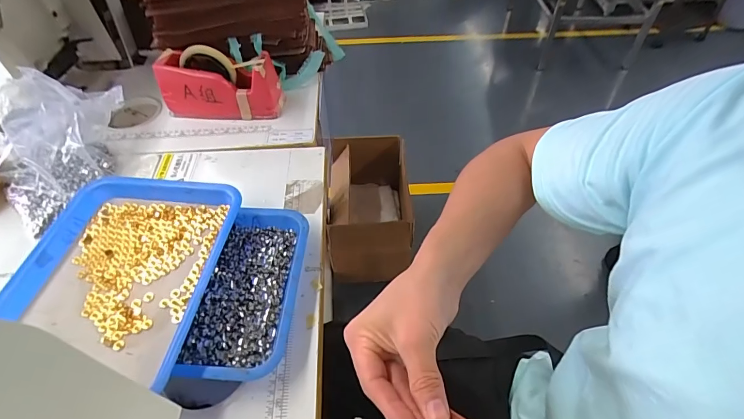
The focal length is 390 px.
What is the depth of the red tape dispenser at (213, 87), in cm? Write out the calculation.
Edges: (155, 79), (281, 83)
Actual span ≈ 22.4 cm
Span in the image = √((281 − 155)² + (83 − 79)²) = 126 px
Depth = focal length × actual span ÷ span in the image = 390 × 22.4 ÷ 126 = 69.3 cm
